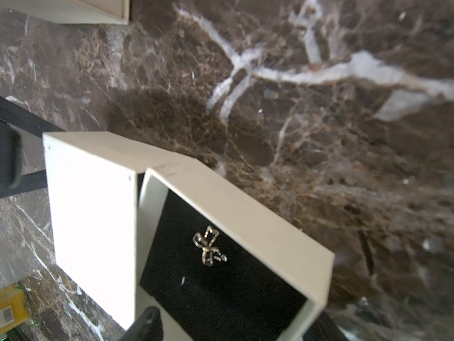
The drawer near [242, 203] is where the cream jewelry box near [91, 231] has to end up. Which way does it move, left or right? Answer in JSON.
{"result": "right"}
Can you tell me whether the gripper should move up or down in the image to get closer to the drawer near [242, 203]? Answer in JSON.
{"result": "up"}
